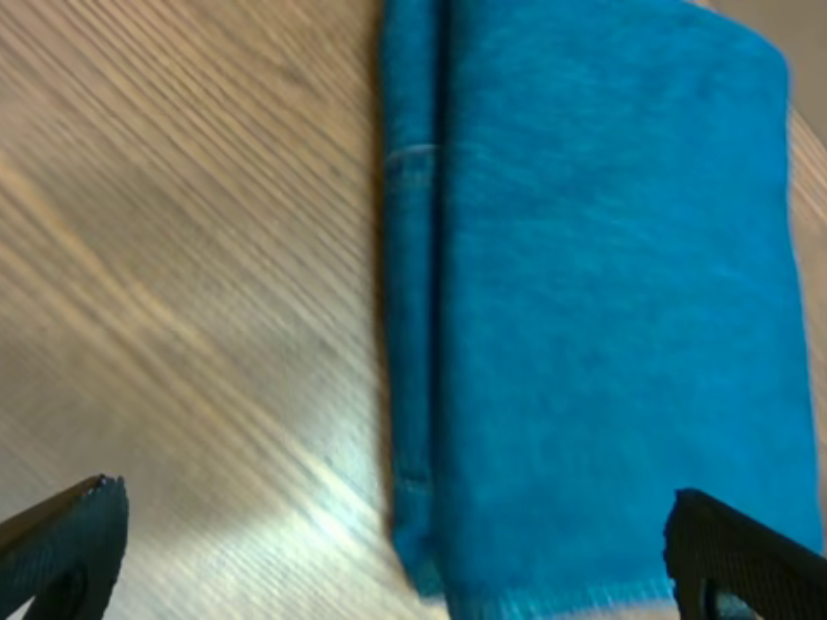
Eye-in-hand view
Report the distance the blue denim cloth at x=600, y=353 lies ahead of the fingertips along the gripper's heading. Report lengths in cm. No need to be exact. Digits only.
13
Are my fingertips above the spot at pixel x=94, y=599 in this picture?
yes
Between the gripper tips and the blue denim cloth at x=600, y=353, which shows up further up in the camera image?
the blue denim cloth at x=600, y=353
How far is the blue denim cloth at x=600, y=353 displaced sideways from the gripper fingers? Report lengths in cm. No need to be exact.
right by 9
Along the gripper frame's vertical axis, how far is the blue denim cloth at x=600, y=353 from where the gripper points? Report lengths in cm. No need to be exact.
down by 5
